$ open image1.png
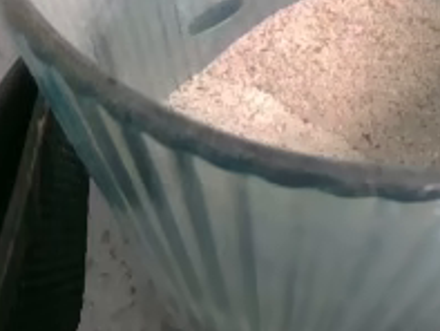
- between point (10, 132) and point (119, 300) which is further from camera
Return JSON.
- {"estimate": "point (119, 300)"}
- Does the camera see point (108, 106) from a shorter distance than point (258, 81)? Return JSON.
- {"estimate": true}
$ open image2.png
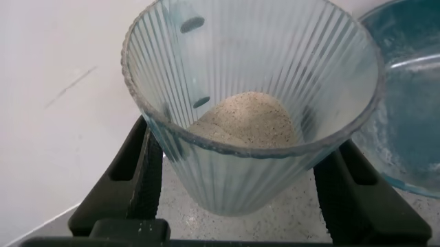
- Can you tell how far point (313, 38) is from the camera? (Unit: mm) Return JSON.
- {"estimate_mm": 108}
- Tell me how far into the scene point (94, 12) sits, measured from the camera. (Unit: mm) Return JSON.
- {"estimate_mm": 219}
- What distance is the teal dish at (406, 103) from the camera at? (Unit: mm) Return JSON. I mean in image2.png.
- {"estimate_mm": 264}
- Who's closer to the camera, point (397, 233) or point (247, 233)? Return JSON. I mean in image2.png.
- {"estimate": "point (397, 233)"}
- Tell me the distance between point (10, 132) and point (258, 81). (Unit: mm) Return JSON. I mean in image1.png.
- {"estimate_mm": 76}
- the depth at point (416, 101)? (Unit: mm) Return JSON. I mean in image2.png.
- {"estimate_mm": 259}
